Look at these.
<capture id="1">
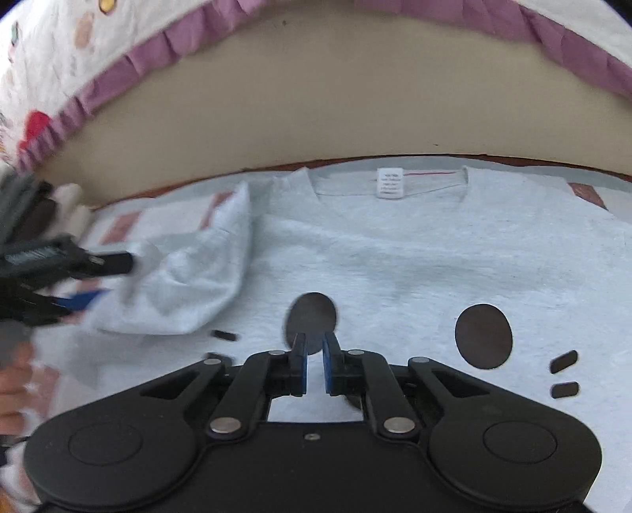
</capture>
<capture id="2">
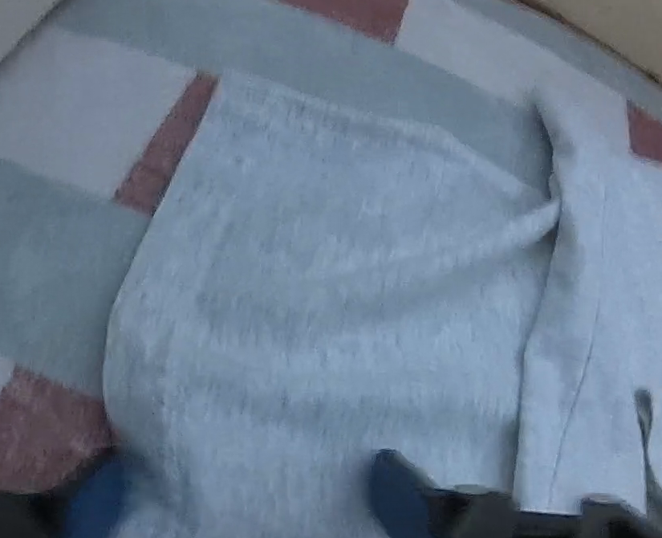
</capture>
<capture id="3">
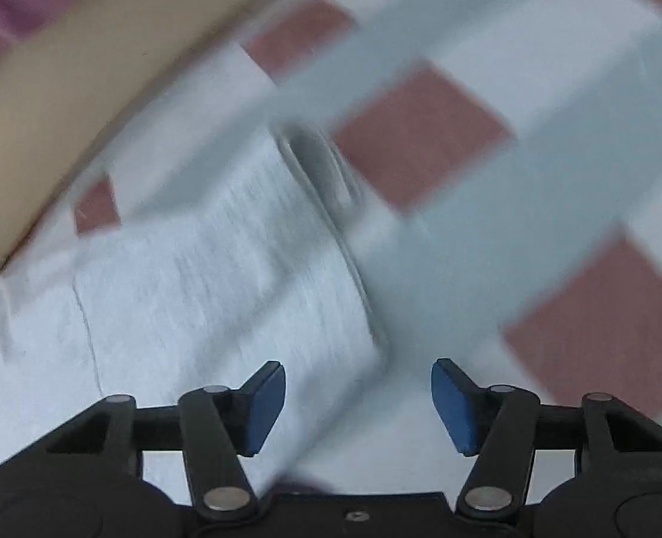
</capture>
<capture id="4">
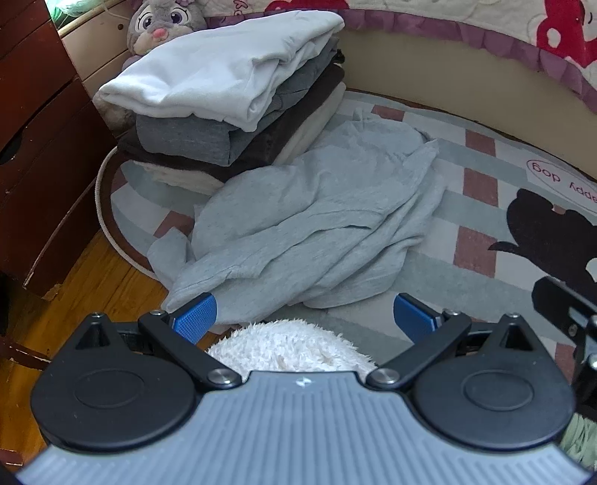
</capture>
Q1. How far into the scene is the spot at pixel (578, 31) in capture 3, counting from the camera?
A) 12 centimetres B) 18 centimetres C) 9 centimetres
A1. B

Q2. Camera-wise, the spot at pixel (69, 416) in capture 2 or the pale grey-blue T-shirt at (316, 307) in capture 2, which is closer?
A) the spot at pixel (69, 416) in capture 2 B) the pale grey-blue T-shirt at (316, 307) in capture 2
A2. A

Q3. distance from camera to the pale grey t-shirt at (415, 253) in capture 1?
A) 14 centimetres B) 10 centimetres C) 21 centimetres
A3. C

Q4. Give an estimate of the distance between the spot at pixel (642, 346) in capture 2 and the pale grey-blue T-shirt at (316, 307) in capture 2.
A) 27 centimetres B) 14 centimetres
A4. B

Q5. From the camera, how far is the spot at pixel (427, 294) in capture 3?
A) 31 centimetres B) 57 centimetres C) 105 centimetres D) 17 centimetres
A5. D

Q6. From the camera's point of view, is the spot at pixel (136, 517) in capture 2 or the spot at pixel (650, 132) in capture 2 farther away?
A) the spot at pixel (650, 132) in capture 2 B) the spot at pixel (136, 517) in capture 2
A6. A

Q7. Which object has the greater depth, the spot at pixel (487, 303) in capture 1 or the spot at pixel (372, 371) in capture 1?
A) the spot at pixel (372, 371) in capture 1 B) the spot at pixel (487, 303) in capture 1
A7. B

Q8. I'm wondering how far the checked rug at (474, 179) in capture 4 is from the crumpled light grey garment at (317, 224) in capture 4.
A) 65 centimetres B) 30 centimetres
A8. B

